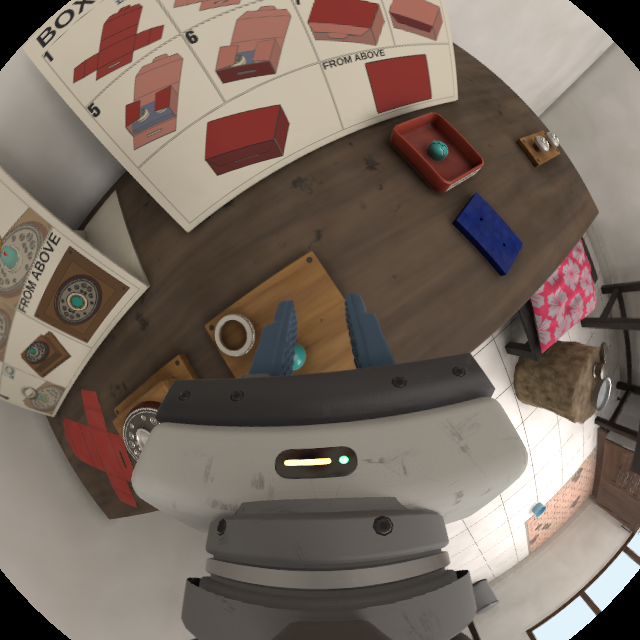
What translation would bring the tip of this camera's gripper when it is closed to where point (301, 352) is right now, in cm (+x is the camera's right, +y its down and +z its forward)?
(-1.6, 3.4, 4.4)

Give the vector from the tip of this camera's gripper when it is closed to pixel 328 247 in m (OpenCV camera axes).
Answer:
(0.008, -0.064, 0.068)

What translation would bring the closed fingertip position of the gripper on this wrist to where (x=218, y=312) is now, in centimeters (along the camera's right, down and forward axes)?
(-10.5, -0.1, 7.4)

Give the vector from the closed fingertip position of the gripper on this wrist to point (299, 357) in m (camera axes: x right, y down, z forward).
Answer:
(-0.018, 0.038, 0.041)

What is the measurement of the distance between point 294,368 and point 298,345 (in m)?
0.020

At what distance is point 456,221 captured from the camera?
21.5 cm

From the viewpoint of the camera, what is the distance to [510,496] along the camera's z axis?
99.7cm

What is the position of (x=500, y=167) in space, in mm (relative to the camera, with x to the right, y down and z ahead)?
(243, -205, 220)

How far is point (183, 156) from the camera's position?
0.168 metres

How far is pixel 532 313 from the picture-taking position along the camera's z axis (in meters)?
0.755

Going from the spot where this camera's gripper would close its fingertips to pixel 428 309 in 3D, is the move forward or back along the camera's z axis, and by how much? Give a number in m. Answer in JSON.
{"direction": "forward", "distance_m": 0.065}

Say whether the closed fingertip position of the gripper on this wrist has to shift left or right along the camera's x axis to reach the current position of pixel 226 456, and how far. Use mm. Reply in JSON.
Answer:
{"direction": "left", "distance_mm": 24}

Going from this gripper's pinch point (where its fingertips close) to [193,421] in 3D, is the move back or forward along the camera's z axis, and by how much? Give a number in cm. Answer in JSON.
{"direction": "back", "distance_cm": 10.0}

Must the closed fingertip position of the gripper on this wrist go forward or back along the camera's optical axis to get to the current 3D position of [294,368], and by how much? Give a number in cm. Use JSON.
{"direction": "forward", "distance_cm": 4.3}

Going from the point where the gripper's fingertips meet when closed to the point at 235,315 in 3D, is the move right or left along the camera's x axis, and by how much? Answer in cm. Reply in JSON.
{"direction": "left", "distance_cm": 7.8}

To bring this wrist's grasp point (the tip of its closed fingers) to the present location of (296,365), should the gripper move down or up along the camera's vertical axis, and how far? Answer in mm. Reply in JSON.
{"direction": "down", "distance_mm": 46}

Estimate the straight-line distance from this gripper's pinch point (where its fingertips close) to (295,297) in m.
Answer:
0.064

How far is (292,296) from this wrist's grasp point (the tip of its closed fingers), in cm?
6.5
